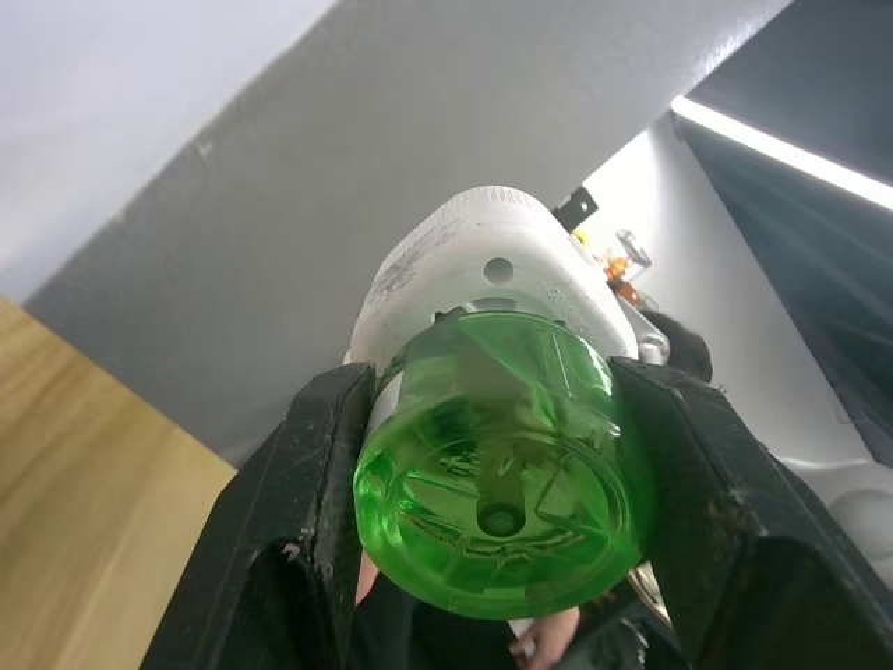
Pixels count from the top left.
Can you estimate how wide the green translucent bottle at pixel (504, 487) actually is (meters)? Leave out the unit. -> 0.040
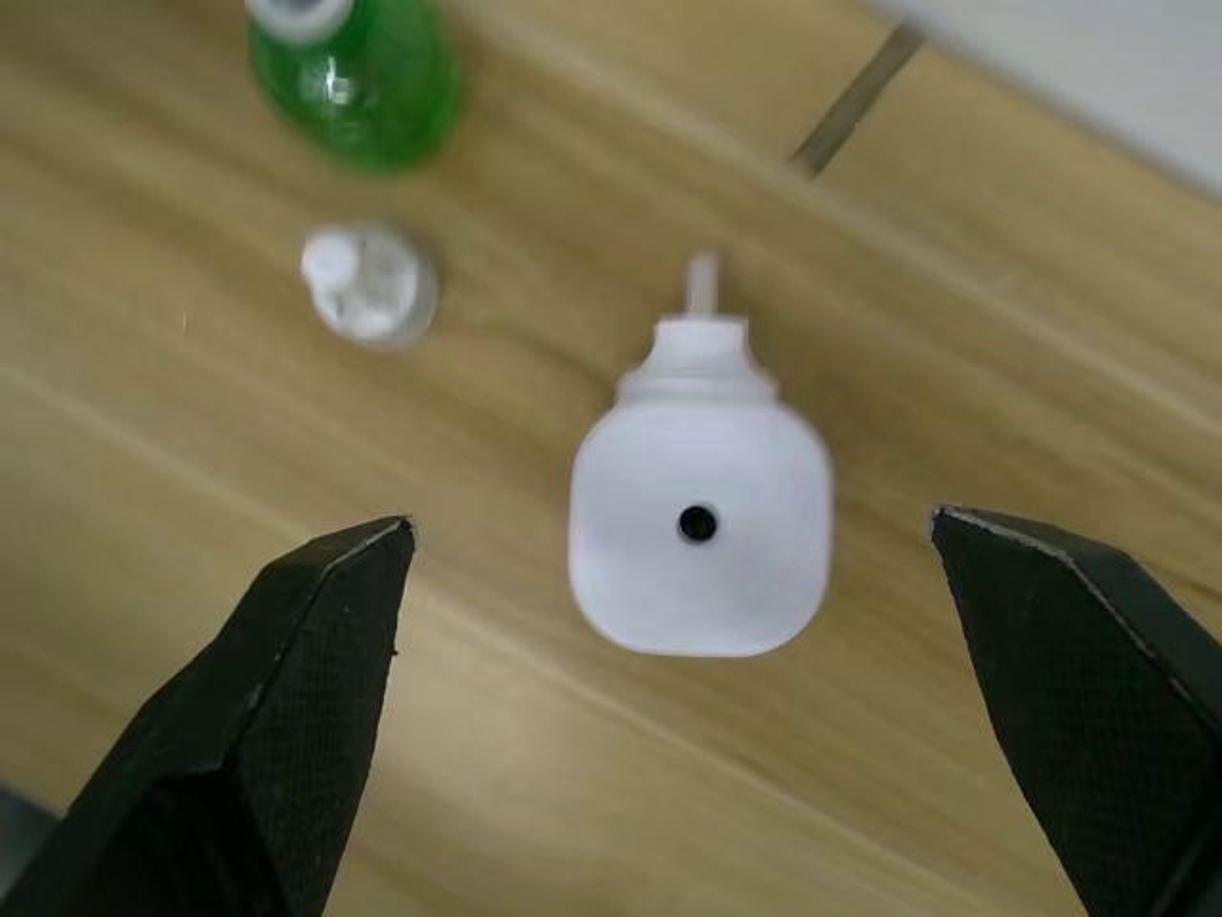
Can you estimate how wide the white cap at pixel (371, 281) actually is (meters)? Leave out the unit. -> 0.031
